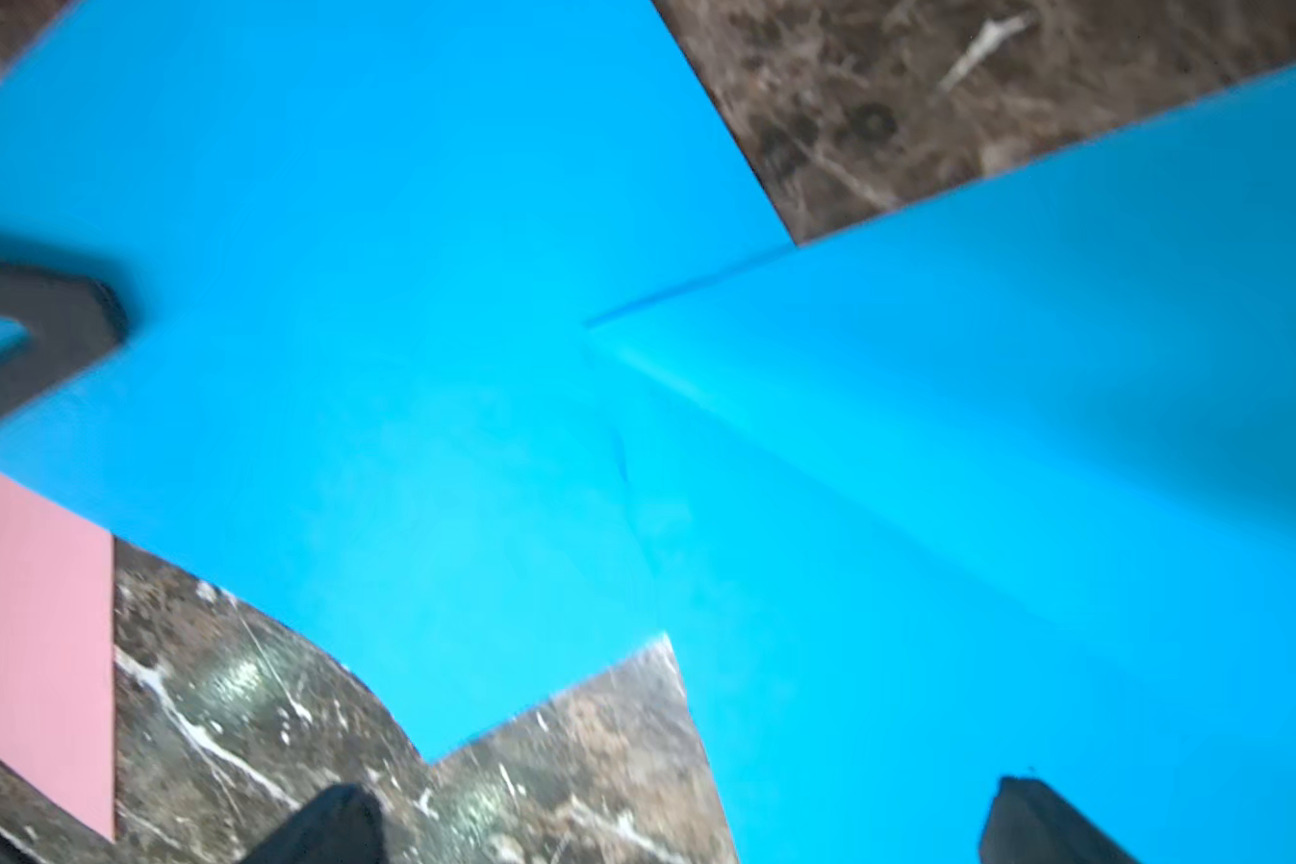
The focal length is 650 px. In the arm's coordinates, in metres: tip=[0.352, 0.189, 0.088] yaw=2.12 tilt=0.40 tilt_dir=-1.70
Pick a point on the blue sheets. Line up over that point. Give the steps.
Blue sheets: pixel (361, 273)
Going straight down, the gripper lands at: (782, 592)
Error right in the picture: about -0.106 m
Error up in the picture: about 0.074 m
Picture right, in the arm's axes = (cos(yaw), sin(yaw)) = (cos(2.12), sin(2.12)) = (-0.522, 0.853)
Picture up, in the arm's axes = (-sin(yaw), cos(yaw)) = (-0.853, -0.522)
Move = error right * picture right + error up * picture up = -0.106 * (-0.522, 0.853) + 0.074 * (-0.853, -0.522) = (-0.008, -0.129) m
Target = tip + move = (0.352, 0.189) + (-0.008, -0.129) = (0.344, 0.060) m
Distance to move = sqrt((-0.008)^2 + (-0.129)^2) = 0.129 m
Lined up to begin with (within 0.02 m)? 0.129 >= 0.02, so no
